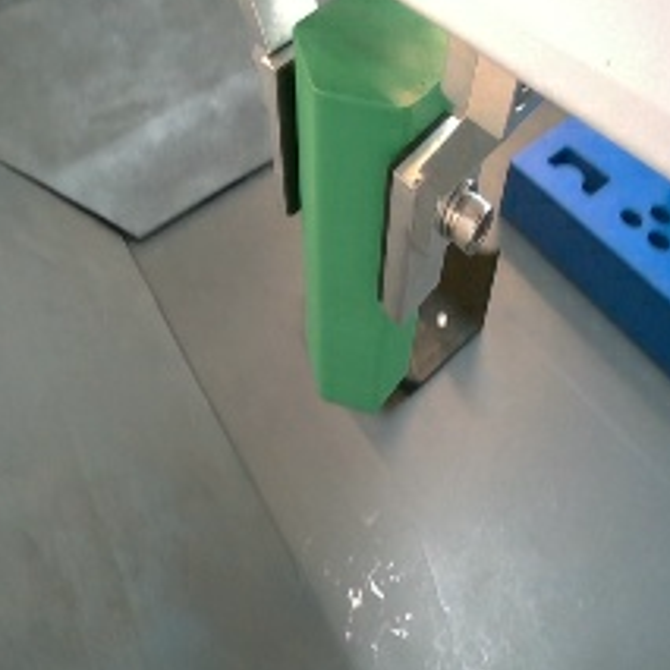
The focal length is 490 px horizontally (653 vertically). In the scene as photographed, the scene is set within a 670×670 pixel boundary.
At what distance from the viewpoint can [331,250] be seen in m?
0.133

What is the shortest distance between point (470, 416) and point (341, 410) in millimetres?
104

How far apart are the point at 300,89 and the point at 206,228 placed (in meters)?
0.419

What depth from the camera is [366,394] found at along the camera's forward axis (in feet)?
0.555

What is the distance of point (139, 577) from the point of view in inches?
10.16

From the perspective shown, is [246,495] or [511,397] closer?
[246,495]

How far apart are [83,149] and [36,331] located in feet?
0.696

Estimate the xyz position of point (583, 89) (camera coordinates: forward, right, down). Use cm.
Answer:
(6.4, 3.3, -2.4)

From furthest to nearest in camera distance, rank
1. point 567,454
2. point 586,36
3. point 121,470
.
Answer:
1. point 567,454
2. point 121,470
3. point 586,36

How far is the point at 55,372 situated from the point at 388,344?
260 mm

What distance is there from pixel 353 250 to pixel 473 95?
44mm

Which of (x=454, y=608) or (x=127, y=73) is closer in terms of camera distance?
(x=454, y=608)

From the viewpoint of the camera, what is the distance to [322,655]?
0.296 meters

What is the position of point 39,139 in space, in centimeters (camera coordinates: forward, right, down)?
(47.4, -29.0, -14.4)

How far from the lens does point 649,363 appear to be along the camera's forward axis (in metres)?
0.410

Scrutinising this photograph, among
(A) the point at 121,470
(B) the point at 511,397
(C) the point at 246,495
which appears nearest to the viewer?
(A) the point at 121,470

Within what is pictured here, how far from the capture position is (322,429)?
39.5 centimetres

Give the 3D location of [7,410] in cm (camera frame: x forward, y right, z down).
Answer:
(27.6, -18.7, 3.2)

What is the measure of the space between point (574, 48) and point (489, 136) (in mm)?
40

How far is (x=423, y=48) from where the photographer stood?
0.370 feet

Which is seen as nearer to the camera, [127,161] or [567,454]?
[567,454]

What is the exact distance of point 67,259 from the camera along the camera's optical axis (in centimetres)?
41.5

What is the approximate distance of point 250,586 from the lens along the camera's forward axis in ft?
0.979
